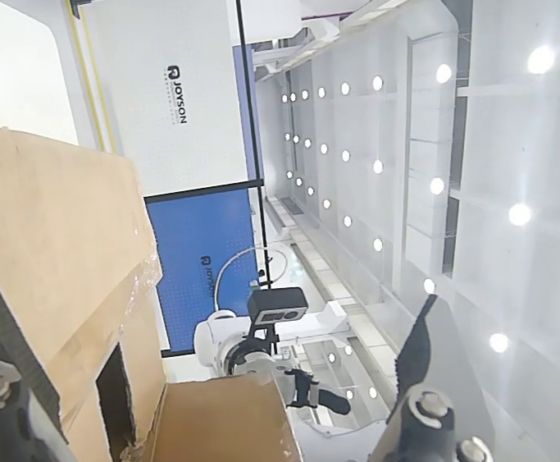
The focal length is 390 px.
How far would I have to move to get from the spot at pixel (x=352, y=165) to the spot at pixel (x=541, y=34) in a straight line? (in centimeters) 322.6
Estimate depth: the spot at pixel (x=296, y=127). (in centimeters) 718.9
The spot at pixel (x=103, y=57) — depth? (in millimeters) 2707
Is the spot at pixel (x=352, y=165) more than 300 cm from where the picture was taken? yes
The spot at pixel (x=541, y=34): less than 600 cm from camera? yes
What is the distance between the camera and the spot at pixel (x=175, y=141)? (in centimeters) 292.7
